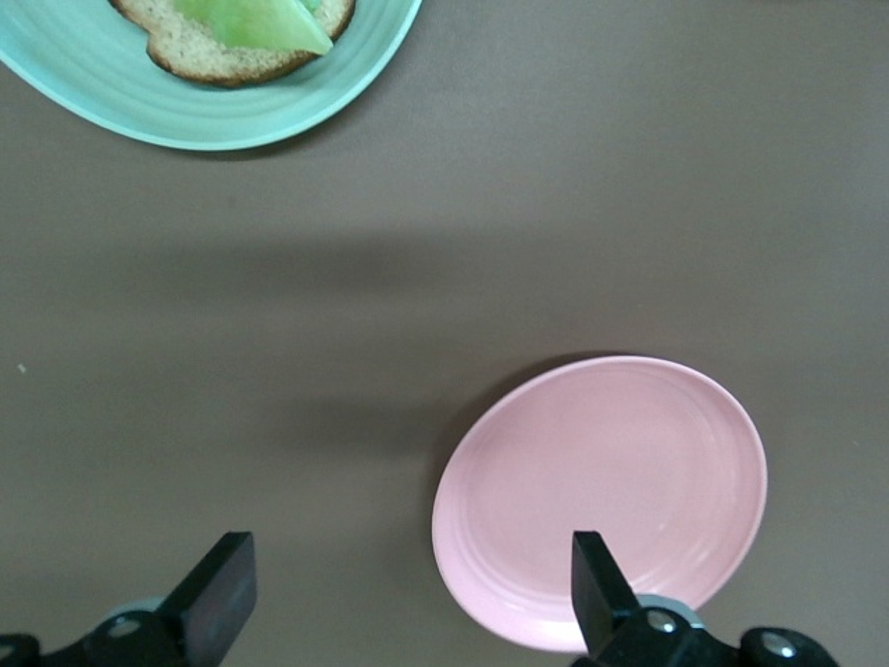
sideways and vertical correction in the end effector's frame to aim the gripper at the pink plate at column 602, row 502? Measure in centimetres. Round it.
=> right 10 centimetres, down 5 centimetres
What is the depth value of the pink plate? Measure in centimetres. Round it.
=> 33 centimetres
